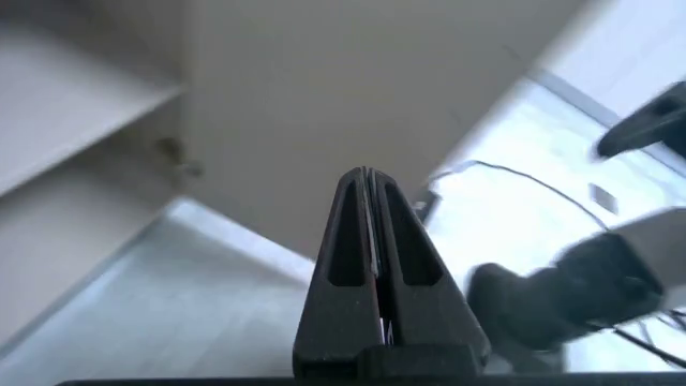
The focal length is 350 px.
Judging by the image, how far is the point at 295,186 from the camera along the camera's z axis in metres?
0.624

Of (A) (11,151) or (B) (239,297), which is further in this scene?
(B) (239,297)

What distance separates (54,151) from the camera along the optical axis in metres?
0.410

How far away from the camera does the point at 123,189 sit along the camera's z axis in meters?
0.710

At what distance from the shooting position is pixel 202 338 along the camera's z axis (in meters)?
0.722

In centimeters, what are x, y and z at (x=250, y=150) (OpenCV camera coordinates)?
(-16.1, -8.3, 60.4)

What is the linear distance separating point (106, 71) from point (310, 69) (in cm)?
31.0

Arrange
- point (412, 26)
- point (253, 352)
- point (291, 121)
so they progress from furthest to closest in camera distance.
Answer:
point (253, 352) → point (291, 121) → point (412, 26)

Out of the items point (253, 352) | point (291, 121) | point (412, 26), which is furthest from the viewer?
point (253, 352)

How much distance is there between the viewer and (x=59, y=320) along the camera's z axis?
2.076ft

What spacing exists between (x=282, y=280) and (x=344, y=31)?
0.630 meters

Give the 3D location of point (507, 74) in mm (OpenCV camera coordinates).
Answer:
(177, -134, 373)

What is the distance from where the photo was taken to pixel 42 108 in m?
0.433

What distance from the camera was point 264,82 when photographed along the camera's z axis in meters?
0.497

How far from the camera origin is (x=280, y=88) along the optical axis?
49.3cm

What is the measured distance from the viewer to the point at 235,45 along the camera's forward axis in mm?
473

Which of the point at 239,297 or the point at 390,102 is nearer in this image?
the point at 390,102

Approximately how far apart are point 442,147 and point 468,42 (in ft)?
0.455

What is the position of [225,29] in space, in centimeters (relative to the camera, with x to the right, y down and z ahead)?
(-15.7, -22.5, 46.1)

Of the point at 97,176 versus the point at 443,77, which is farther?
the point at 97,176

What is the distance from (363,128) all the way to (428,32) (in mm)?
154

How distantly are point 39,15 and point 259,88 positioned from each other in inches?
13.76

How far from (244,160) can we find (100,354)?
1.468 feet
